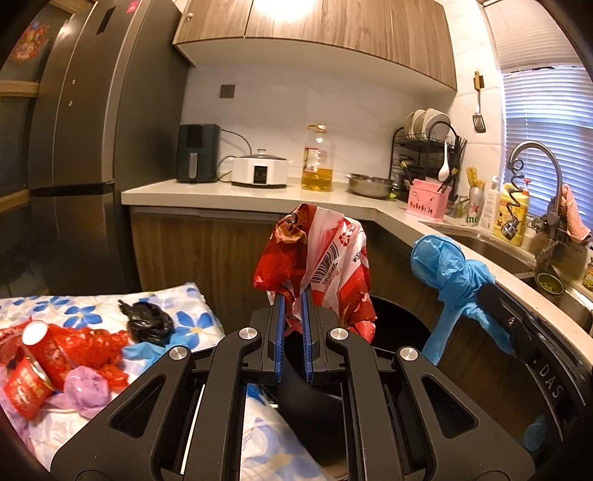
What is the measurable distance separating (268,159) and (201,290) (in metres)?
0.626

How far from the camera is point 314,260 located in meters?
0.115

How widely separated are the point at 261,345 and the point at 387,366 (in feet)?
0.152

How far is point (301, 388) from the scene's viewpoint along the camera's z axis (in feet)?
0.636

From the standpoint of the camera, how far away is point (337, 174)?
1300mm

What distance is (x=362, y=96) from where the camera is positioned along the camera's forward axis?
3.789ft

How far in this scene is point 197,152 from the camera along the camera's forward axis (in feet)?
3.144

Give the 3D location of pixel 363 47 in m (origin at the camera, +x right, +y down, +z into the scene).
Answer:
(0.330, -0.896, 0.756)

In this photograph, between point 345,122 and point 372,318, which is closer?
point 372,318

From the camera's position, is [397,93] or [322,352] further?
[397,93]

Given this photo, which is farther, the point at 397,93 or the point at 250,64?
the point at 397,93

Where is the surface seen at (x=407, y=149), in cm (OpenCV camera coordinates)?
(72.3, -55.0, 123.1)

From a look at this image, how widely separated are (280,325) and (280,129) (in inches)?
50.48

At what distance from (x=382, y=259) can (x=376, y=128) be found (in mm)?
914

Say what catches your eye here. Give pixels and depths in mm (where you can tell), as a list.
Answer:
- floral-cloth table (185, 296): 430 mm
- black trash bin (400, 326): 326 mm
- fridge (92, 148)
- pink wad (86, 389)
- black wad (149, 322): 276 mm

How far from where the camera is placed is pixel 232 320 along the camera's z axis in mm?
907

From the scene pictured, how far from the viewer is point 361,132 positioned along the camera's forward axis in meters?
1.231

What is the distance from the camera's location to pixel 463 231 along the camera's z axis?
0.698 meters
